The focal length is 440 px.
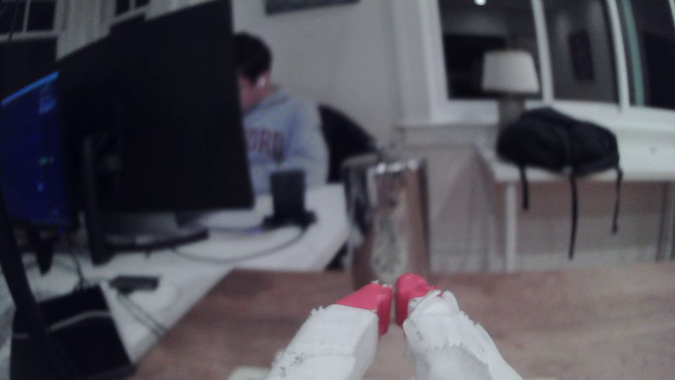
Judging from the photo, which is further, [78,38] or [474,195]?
[78,38]

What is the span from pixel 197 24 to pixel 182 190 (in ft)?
0.580

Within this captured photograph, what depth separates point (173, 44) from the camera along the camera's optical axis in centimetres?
39.2

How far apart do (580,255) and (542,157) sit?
216 millimetres

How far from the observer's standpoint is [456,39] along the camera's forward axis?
1.981 ft

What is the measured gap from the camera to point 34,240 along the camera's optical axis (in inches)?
17.16

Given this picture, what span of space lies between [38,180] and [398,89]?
0.534m

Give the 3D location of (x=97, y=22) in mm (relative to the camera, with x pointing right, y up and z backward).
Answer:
(-833, 575, -1044)

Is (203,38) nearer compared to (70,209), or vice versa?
(203,38)

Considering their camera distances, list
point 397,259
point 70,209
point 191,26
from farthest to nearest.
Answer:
point 70,209, point 191,26, point 397,259

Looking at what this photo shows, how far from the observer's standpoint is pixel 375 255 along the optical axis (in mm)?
326

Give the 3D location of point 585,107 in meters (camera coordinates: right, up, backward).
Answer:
(0.370, 0.148, -0.589)

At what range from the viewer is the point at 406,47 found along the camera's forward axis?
58.0cm

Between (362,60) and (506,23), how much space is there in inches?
9.36

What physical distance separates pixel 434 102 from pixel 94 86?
463 mm

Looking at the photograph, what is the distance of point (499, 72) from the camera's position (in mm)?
527

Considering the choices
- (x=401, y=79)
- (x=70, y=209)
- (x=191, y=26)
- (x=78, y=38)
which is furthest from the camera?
(x=78, y=38)

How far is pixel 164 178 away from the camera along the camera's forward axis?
42.4 cm

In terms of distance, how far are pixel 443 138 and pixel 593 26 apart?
352 millimetres

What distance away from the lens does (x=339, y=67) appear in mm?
599

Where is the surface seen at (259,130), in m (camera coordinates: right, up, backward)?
(-0.121, 0.087, -0.541)

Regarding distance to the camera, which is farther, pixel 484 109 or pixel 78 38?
pixel 78 38

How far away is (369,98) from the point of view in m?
0.606
